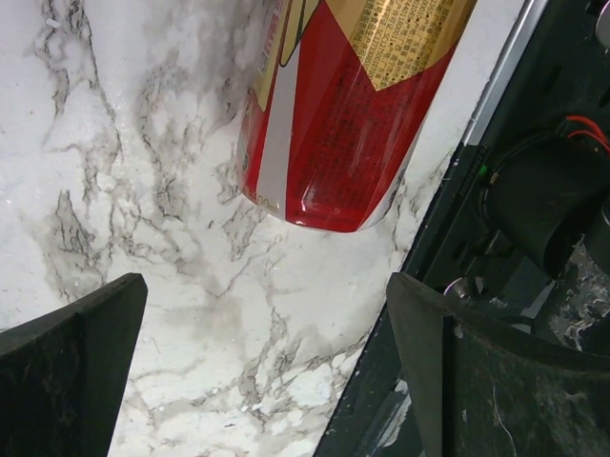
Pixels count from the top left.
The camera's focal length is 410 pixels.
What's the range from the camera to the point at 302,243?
257mm
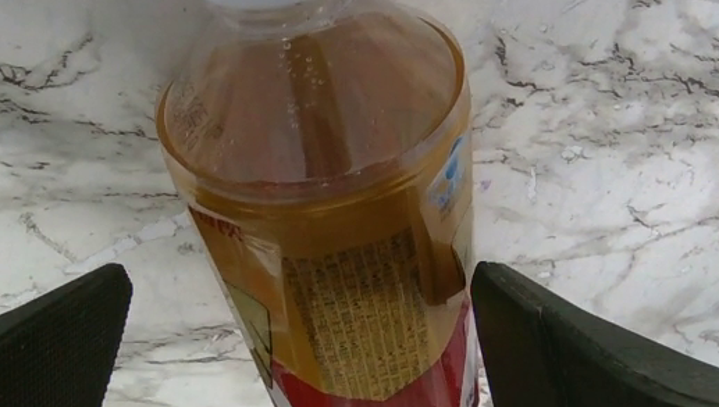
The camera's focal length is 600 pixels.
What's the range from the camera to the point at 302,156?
109mm
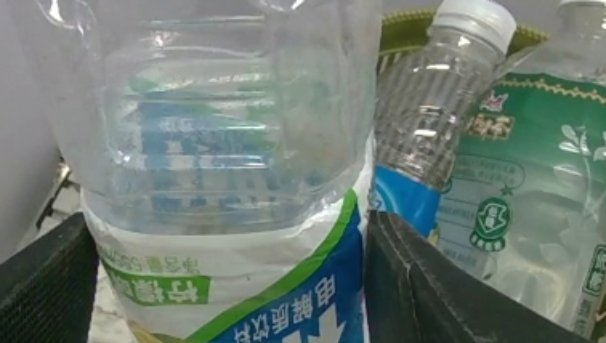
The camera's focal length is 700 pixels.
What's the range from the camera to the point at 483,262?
195mm
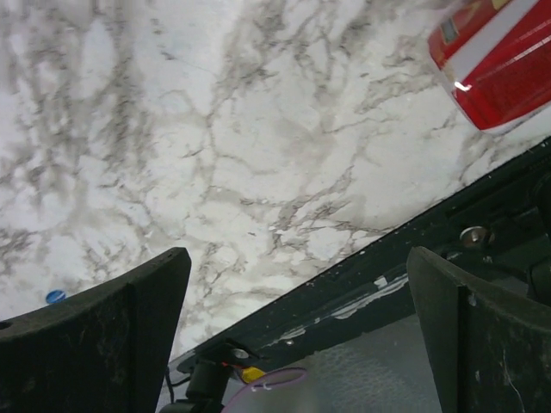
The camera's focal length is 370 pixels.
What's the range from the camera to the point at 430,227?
344mm
